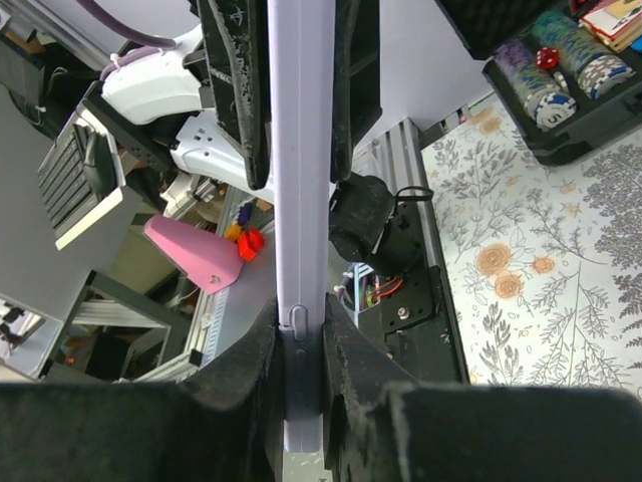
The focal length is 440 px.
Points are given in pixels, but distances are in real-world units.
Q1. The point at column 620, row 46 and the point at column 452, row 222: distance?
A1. ~9.6 inches

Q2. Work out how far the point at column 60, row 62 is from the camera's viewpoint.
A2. ~26.8 inches

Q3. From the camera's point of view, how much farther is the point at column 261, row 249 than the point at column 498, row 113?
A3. ~11.4 inches

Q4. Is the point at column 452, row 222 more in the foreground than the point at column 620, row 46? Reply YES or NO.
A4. NO

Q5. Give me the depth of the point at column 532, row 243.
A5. ~18.1 inches

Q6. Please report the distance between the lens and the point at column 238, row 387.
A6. ~2.7 inches

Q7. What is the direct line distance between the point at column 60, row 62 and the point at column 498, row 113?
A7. ~26.6 inches

